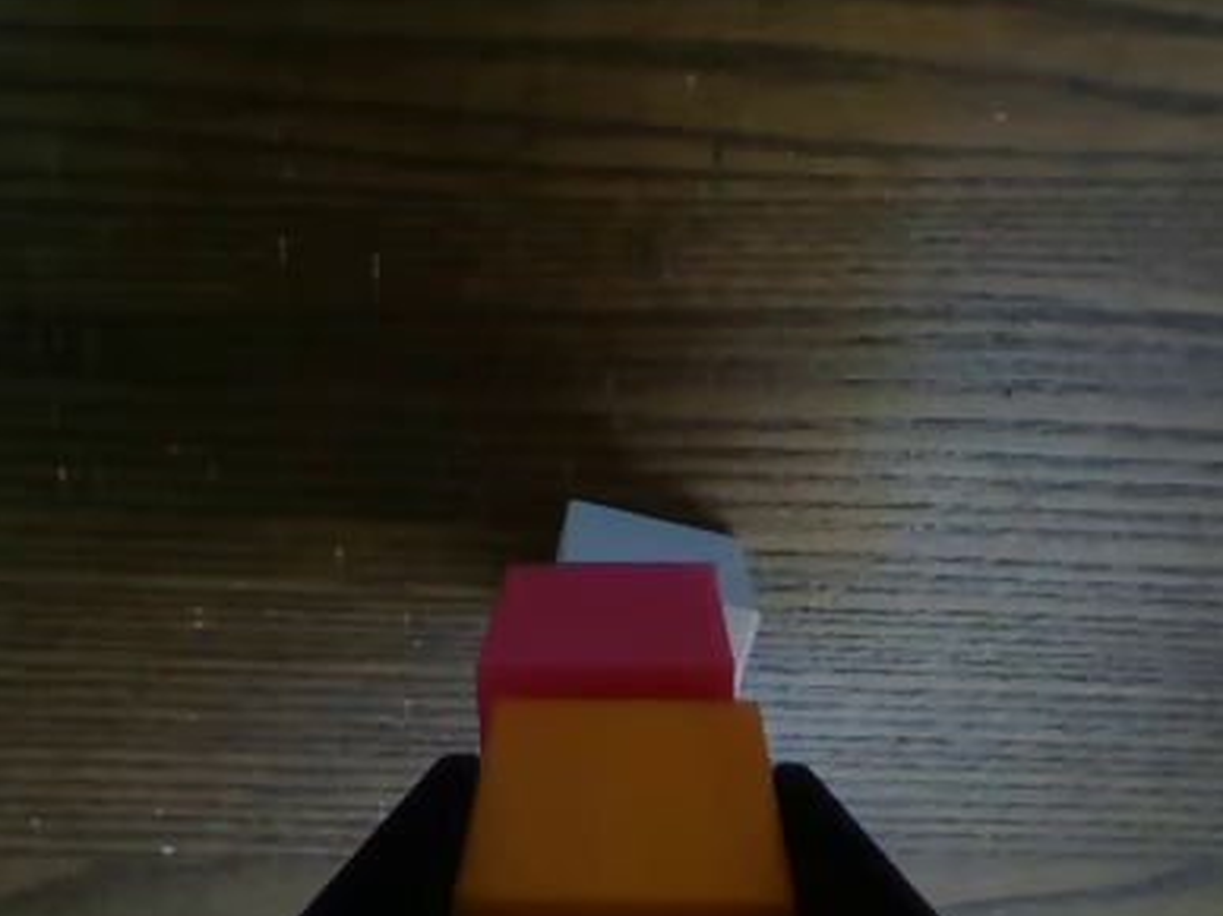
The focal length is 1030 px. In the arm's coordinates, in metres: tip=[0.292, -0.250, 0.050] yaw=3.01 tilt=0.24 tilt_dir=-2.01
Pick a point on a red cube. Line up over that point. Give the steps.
Red cube: at (608, 630)
Going straight down, the gripper lands at: (612, 823)
Gap right in the image: about -0.001 m
Gap up in the image: about 0.013 m
Image right, in the arm's axes = (cos(yaw), sin(yaw)) = (cos(3.01), sin(3.01)) = (-0.991, 0.131)
Image up, in the arm's axes = (-sin(yaw), cos(yaw)) = (-0.131, -0.991)
Move = gap right * image right + gap up * image up = -0.001 * (-0.991, 0.131) + 0.013 * (-0.131, -0.991) = (-0.001, -0.013) m
Goal = tip + move = (0.292, -0.250) + (-0.001, -0.013) = (0.291, -0.263) m
Distance to move = sqrt((-0.001)^2 + (-0.013)^2) = 0.013 m
Lined up before the move (within 0.02 m)? 0.013 < 0.02, so yes
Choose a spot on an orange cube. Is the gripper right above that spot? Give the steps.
Orange cube: at (620, 882)
Going straight down, the gripper lands at: (612, 823)
Gap right in the image: about 0.000 m
Gap up in the image: about 0.008 m (measured in the arm's xy plane; from this camera angle, the point appears below the landing spot)
Image right, in the arm's axes = (cos(yaw), sin(yaw)) = (cos(3.01), sin(3.01)) = (-0.991, 0.131)
Image up, in the arm's axes = (-sin(yaw), cos(yaw)) = (-0.131, -0.991)
Move = gap right * image right + gap up * image up = 0.000 * (-0.991, 0.131) + 0.008 * (-0.131, -0.991) = (-0.001, -0.008) m
Goal = tip + move = (0.292, -0.250) + (-0.001, -0.008) = (0.291, -0.258) m
Distance to move = sqrt((-0.001)^2 + (-0.008)^2) = 0.008 m
Lined up (within 0.02 m)? 0.008 < 0.02, so yes
